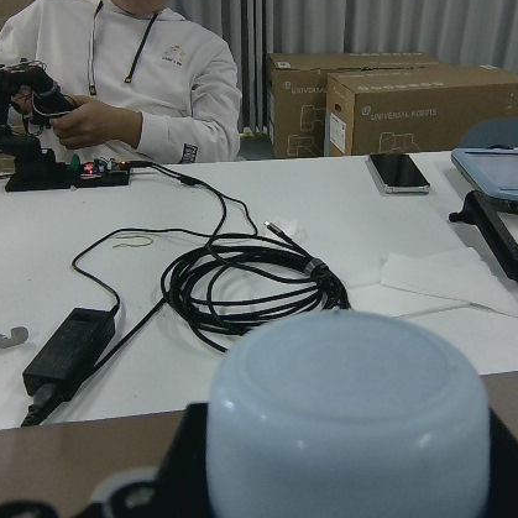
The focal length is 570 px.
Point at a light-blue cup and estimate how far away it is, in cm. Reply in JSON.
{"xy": [346, 413], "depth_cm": 10.3}
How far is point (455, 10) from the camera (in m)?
3.285
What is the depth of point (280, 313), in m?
0.657
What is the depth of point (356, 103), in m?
2.520
